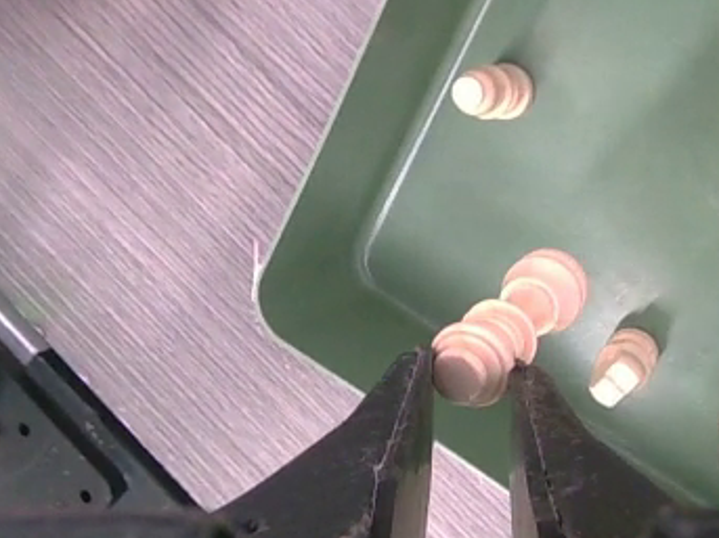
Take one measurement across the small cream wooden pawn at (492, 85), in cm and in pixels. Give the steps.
Physical size ≈ 1.5 cm
Endpoints: (492, 65), (492, 118)
Size in the image = 118 - 65 = 53 px
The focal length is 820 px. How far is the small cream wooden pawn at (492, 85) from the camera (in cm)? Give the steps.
Depth = focal length × physical size / size in the image = 820 × 1.5 / 53 = 23.2 cm
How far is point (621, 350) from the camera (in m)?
0.24
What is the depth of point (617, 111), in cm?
24.9
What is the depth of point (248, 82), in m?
0.29
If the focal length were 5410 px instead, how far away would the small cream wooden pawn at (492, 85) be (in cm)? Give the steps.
Depth = focal length × physical size / size in the image = 5410 × 1.5 / 53 = 153.1 cm
